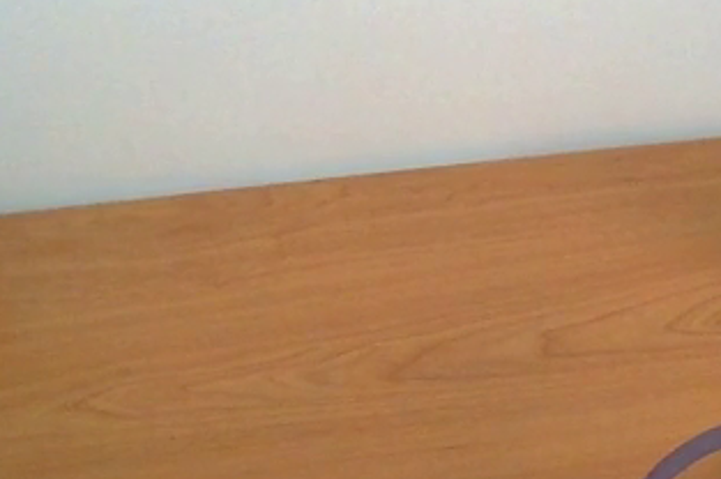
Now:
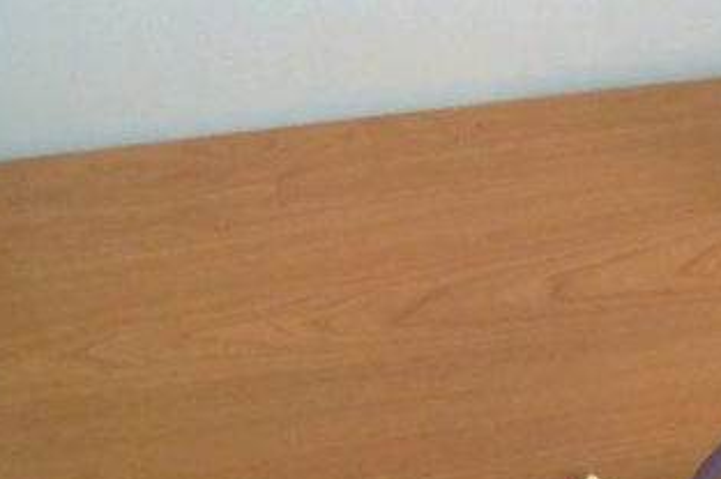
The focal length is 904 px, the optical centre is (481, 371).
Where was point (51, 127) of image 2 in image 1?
[56, 182]
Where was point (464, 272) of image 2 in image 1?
[457, 328]
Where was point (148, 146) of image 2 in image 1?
[150, 200]
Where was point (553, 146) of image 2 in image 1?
[544, 205]
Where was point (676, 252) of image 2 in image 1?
[662, 309]
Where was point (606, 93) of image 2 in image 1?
[596, 153]
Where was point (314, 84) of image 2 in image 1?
[313, 143]
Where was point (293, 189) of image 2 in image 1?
[291, 245]
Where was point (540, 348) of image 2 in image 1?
[530, 403]
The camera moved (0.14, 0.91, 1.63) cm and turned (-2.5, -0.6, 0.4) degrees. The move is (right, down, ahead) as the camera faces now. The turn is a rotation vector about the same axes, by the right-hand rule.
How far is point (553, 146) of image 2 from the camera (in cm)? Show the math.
In image 1: (544, 205)
Lens distortion: small
With the camera's turn undone = (544, 205) rotated by (2.5, 0.6, -0.4) degrees = (553, 163)
Shift in y = 163 - 146 = 17 px
Pixels from centre = 163 - 371 = -208 px
Depth = (focal length * move down - pixels from centre * move ahead) / shift = (904 * 0.91 - (-208) * 1.63) / 17 = (822.64 - (-339.04)) / 17 = 1161.68 / 17 = 68.3 cm
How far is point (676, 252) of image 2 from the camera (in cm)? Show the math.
In image 1: (662, 309)
Lens distortion: small
With the camera's turn undone = (662, 309) rotated by (2.5, 0.6, -0.4) degrees = (672, 268)
Shift in y = 268 - 252 = 16 px
Pixels from centre = 268 - 371 = -103 px
Depth = (focal length * move down - pixels from centre * move ahead) / shift = (904 * 0.91 - (-103) * 1.63) / 16 = (822.64 - (-167.89)) / 16 = 990.53 / 16 = 61.9 cm
